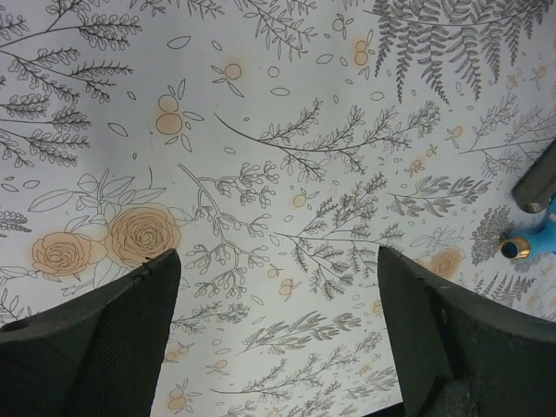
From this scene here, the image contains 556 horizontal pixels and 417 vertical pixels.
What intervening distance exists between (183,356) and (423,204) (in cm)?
21.1

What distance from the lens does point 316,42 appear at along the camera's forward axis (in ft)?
0.648

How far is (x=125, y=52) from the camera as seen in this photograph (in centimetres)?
16.4

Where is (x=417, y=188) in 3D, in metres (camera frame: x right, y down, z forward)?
(0.107, -0.015, 0.274)

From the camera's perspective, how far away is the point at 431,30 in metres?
0.223

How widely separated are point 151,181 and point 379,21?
0.516 ft

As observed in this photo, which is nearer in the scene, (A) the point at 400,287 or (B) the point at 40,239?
(A) the point at 400,287

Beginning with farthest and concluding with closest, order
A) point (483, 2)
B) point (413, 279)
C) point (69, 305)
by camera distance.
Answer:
point (483, 2) > point (413, 279) > point (69, 305)

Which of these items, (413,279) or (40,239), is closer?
(413,279)

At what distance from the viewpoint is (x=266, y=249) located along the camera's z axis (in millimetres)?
240

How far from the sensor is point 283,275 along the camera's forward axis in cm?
25.4

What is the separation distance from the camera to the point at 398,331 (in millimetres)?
125

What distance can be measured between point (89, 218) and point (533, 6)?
0.317 meters

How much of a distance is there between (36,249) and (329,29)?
192 mm

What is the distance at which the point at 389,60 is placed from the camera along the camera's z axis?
220mm

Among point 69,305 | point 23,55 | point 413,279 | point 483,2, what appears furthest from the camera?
point 483,2

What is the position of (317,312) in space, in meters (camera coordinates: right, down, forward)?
(0.031, 0.082, 0.284)

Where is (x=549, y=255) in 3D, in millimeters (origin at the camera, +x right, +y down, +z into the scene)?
(310, 54, 402)

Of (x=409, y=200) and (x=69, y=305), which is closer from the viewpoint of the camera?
(x=69, y=305)

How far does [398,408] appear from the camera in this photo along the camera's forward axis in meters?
0.404

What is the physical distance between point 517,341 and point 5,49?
19.6cm

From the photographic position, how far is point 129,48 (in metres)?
0.165

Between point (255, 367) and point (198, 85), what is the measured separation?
21.2cm
